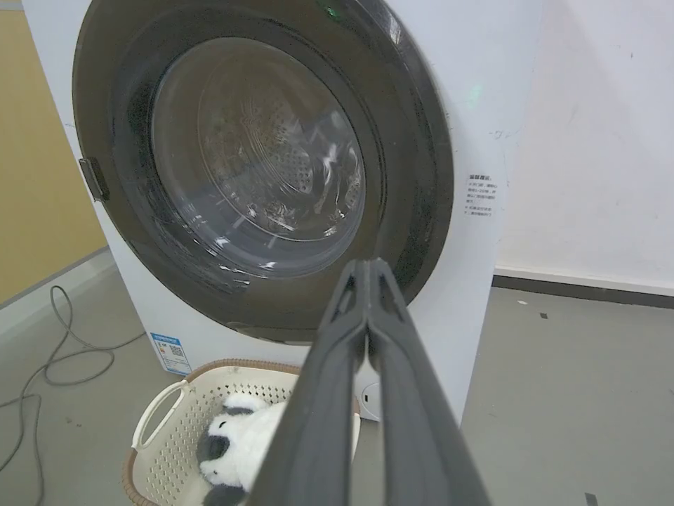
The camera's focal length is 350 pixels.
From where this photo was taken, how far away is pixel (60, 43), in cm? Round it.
45 cm

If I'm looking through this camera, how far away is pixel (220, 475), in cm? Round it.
53 cm

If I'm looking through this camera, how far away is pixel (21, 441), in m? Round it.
0.69 m

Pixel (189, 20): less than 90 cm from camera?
yes

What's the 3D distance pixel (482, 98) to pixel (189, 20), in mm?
313 mm

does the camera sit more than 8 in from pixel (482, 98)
yes

